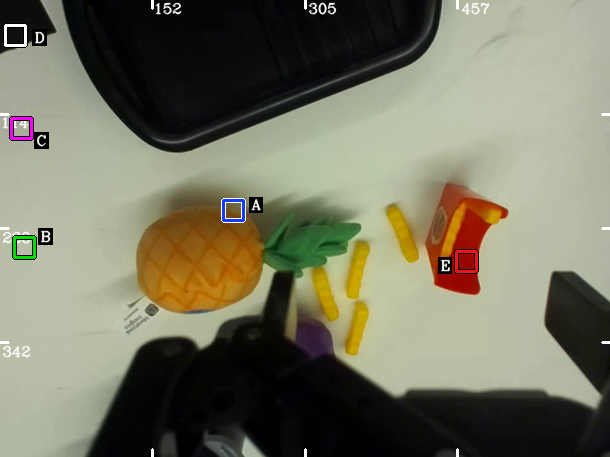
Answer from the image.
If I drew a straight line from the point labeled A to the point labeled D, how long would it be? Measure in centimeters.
It's about 20.6 cm.
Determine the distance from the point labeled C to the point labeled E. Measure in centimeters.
approx 37.1 cm
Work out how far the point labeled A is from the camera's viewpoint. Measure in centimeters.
I'd estimate 37.4 cm.
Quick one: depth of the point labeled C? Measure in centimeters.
Roughly 38.5 cm from the viewpoint.
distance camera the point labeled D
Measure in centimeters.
It's 36.0 cm away.
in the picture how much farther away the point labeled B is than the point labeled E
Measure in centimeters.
By about 5.9 cm.
